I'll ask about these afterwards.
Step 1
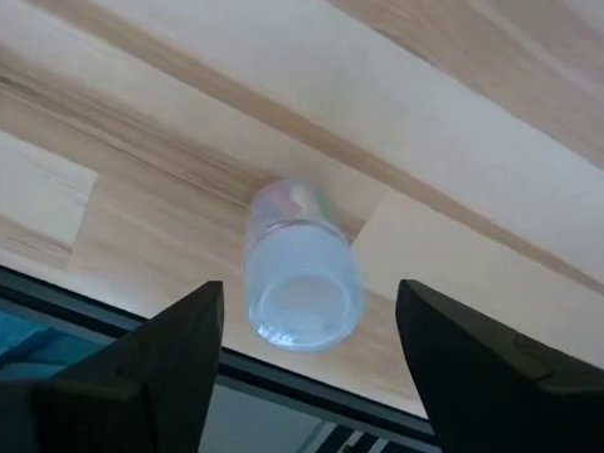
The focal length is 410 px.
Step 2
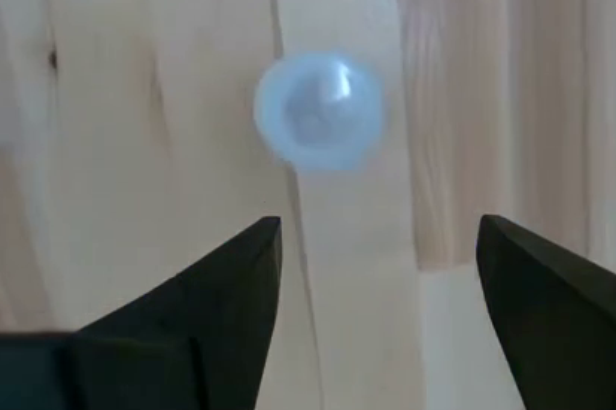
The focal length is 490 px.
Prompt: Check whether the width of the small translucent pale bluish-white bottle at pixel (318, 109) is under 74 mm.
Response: yes

